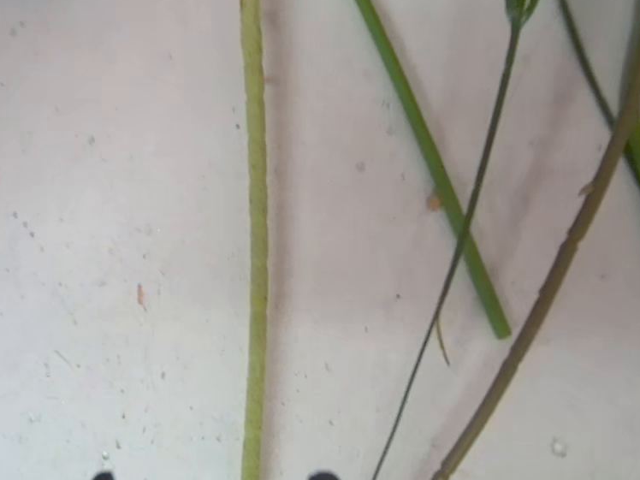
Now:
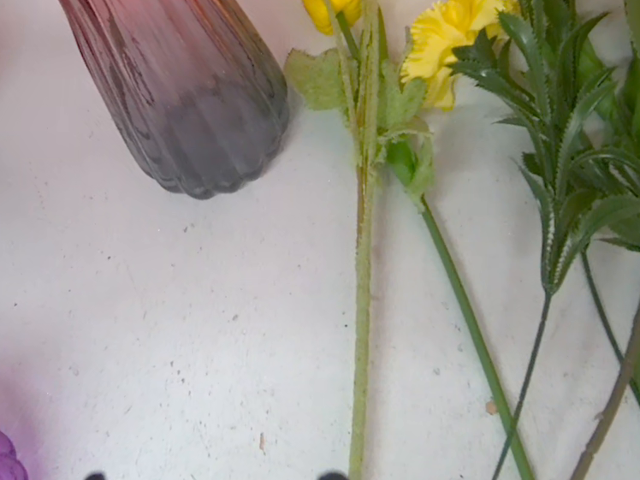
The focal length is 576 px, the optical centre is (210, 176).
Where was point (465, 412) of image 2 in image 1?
[399, 214]
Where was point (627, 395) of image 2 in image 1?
[619, 161]
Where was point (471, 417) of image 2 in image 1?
[408, 219]
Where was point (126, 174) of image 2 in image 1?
out of view
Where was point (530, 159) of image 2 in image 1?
out of view
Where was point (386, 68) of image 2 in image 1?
out of view
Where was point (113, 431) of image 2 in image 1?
out of view
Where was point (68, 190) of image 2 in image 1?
out of view
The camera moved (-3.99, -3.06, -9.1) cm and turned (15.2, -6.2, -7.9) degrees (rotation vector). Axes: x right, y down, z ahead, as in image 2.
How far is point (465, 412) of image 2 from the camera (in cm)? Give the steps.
Match in image 1: (399, 214)
Lens distortion: small, but non-square pixels can throw off triangulation
Depth ≈ 26.8 cm
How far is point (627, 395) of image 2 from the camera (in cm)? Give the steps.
Match in image 1: (619, 161)
Lens distortion: small, but non-square pixels can throw off triangulation
Depth ≈ 25.1 cm
